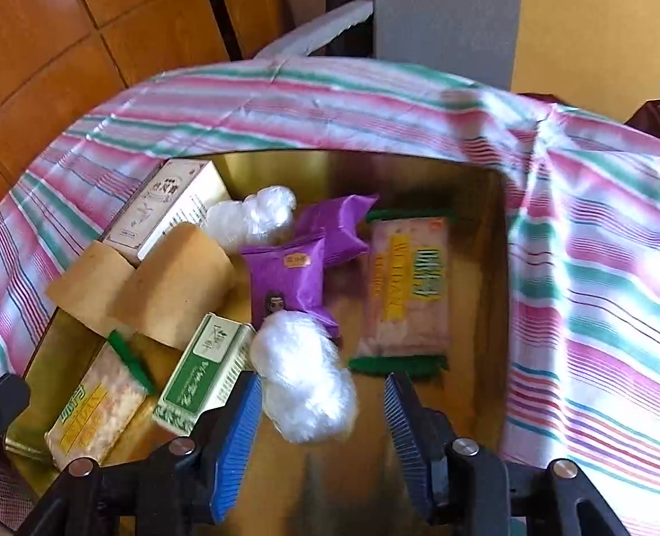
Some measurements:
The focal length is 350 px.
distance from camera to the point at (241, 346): 17.9 cm
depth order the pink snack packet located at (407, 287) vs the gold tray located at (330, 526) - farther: The pink snack packet
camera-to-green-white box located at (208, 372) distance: 16.8 cm
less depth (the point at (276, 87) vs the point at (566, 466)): The point at (566, 466)
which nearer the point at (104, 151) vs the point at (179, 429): The point at (179, 429)
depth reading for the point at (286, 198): 23.3 cm
